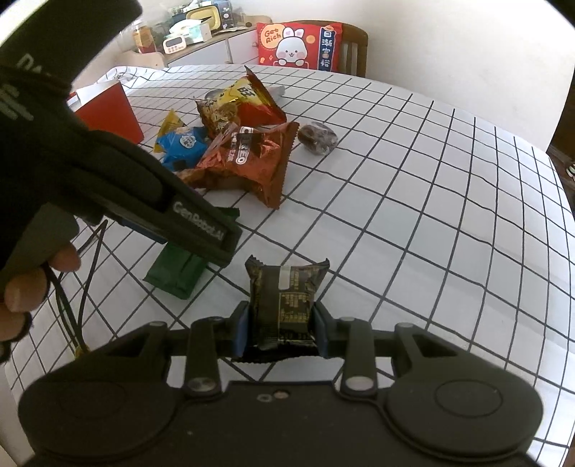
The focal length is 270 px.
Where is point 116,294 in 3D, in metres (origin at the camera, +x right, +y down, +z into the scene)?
(-0.146, 0.044, 0.199)

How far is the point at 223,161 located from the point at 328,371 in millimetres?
180

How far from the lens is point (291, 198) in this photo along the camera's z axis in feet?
0.784

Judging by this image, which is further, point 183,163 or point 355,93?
point 355,93

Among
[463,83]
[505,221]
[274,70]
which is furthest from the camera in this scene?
[463,83]

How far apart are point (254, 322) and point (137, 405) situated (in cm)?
8.5

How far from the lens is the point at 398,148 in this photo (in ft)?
0.890

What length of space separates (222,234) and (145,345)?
6.3 cm

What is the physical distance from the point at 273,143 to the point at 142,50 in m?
0.857

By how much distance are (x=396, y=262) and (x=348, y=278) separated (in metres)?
0.040

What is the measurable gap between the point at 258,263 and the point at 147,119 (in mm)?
420

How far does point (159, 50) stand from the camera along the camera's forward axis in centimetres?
69.0

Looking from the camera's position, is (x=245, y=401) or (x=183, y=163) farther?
(x=183, y=163)

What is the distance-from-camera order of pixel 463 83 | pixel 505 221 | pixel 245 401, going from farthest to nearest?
1. pixel 463 83
2. pixel 505 221
3. pixel 245 401

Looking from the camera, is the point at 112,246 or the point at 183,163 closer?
the point at 112,246

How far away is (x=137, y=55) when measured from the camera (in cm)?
63.8

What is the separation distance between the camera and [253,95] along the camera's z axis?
270 mm

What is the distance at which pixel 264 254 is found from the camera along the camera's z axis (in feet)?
0.678

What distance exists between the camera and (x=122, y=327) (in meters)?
0.179

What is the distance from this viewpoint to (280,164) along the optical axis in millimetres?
228

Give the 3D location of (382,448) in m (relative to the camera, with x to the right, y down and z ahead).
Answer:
(0.018, 0.038, 0.036)

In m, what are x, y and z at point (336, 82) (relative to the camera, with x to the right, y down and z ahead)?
(0.093, -0.282, 0.397)

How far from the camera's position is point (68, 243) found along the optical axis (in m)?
0.098
